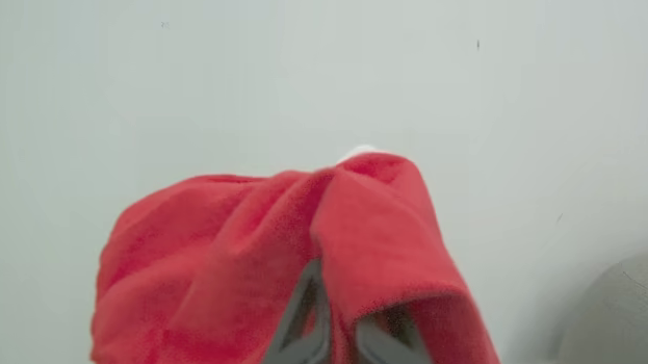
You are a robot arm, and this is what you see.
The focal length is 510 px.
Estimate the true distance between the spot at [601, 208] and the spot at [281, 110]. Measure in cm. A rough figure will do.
approximately 53 cm
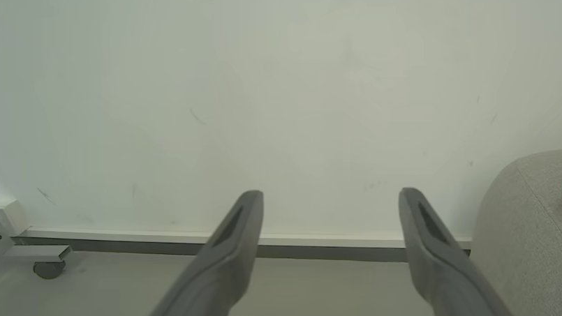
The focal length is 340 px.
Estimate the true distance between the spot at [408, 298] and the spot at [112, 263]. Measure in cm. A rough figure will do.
approximately 69 cm
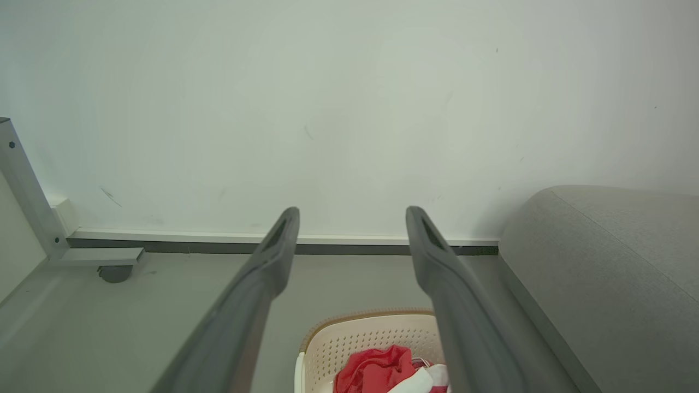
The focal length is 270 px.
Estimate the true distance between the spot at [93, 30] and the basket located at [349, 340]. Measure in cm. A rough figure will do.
approximately 70 cm
